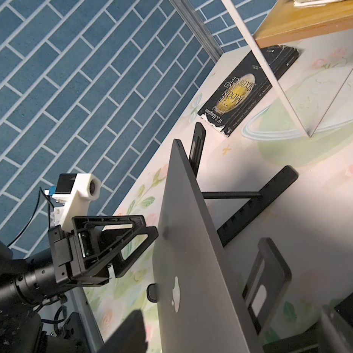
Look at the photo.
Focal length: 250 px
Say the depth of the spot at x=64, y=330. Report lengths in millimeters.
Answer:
525 millimeters from the camera.
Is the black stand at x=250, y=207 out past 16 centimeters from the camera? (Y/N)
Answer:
Y
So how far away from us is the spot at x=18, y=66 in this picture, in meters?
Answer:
It's 0.649 meters away.
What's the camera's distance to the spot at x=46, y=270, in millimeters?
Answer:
Close to 326 millimeters.
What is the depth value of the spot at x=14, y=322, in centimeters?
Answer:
39.9 centimeters.
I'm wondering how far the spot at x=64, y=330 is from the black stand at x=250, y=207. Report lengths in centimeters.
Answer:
approx 41.4 centimeters
